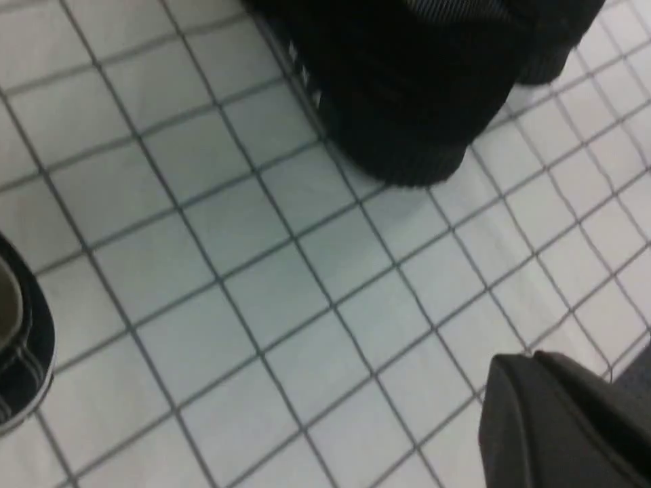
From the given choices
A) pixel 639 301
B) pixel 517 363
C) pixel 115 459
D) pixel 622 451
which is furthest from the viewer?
pixel 639 301

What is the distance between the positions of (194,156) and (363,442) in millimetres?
162

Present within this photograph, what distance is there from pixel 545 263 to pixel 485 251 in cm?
4.4

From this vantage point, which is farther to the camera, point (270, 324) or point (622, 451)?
point (270, 324)

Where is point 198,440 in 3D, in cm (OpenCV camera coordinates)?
(-5.5, 8.4, 26.0)

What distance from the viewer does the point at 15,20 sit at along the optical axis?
0.279 metres

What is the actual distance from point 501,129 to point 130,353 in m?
0.269

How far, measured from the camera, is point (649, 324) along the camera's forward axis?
1.324 ft

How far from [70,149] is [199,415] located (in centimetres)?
13.4

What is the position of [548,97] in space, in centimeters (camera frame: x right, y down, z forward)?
(15.1, -10.0, 43.1)

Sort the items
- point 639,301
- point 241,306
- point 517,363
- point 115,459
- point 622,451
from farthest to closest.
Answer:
point 639,301, point 241,306, point 115,459, point 517,363, point 622,451

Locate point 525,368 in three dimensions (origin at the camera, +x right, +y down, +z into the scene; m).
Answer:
(0.035, 0.022, 0.110)

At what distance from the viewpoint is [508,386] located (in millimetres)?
106

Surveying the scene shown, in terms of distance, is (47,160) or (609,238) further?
(609,238)

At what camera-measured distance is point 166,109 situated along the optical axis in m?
0.302

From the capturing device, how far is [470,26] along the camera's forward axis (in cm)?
27.7

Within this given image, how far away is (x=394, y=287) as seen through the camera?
0.328 meters

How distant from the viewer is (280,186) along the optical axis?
31.7cm

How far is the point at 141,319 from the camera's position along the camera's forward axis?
0.267 meters

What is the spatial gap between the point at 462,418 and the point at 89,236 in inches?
8.14

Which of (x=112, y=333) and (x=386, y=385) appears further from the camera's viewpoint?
(x=386, y=385)

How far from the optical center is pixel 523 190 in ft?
1.286

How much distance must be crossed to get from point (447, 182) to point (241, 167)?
12.8cm
